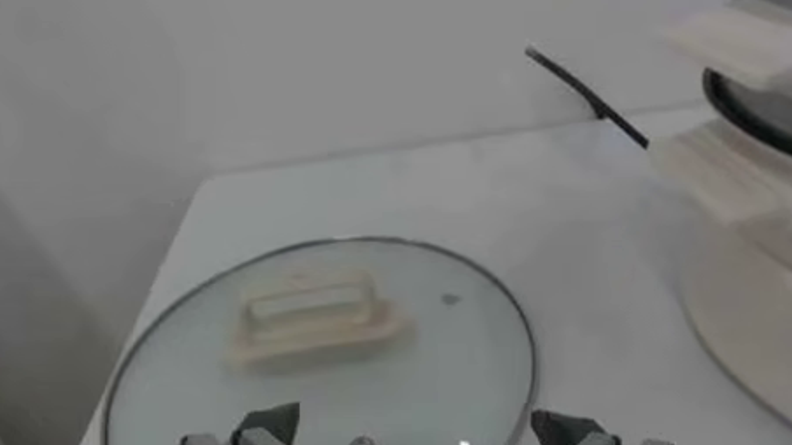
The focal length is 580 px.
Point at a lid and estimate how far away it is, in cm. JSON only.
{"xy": [370, 330], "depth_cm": 36.0}
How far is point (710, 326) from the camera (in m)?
0.34
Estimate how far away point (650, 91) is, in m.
0.64
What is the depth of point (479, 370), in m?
0.36
